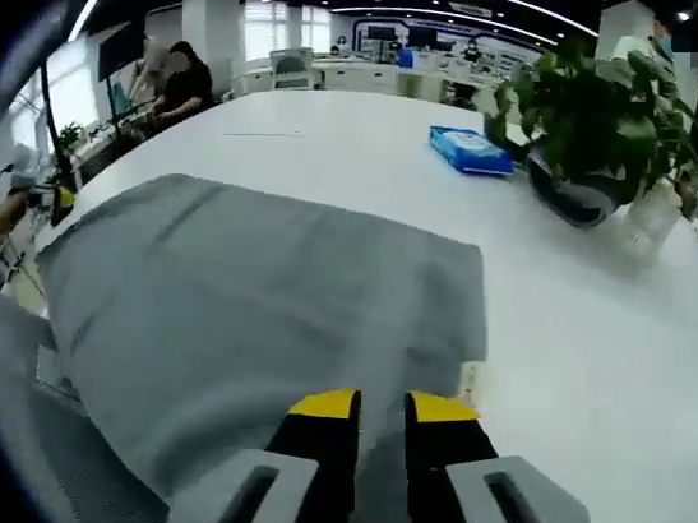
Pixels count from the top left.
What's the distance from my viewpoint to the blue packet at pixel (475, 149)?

Looks like 0.396 m.

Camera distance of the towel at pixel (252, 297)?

That's 0.223 m.

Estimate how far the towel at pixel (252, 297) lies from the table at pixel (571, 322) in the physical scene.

0.299 m

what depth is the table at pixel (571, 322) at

The table at pixel (571, 322) sits about 0.189 m away.

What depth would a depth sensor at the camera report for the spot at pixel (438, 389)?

0.162 m from the camera.

